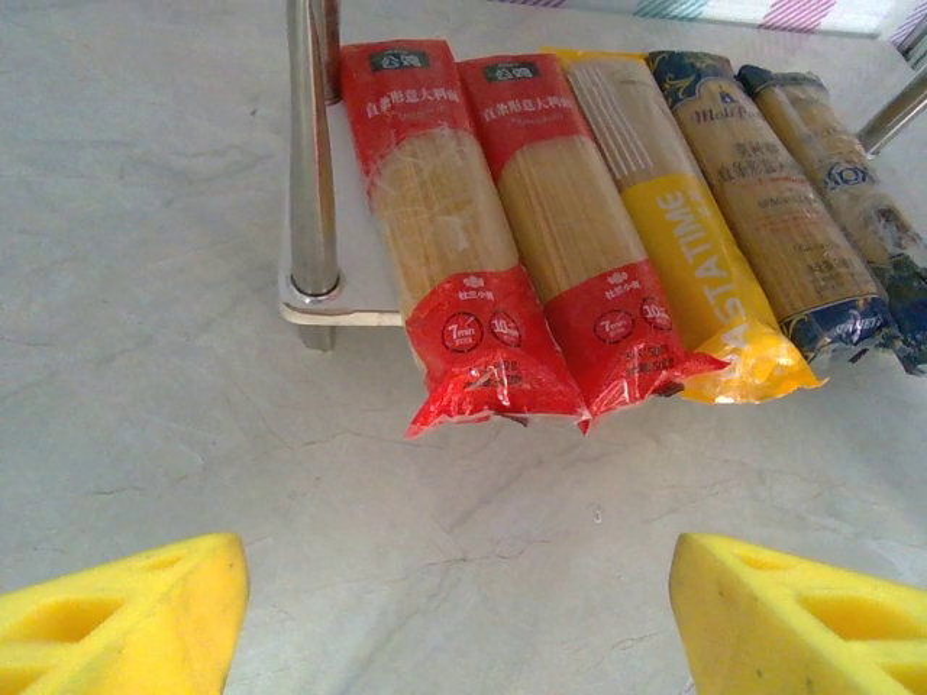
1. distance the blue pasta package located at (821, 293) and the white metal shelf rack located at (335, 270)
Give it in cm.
Around 29.0 cm.
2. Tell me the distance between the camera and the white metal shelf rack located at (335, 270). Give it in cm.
Around 30.2 cm.
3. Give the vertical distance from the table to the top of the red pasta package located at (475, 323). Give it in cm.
Around 11.2 cm.
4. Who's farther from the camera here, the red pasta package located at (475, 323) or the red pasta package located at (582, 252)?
The red pasta package located at (582, 252).
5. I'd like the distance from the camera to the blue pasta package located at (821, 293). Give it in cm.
Around 34.2 cm.
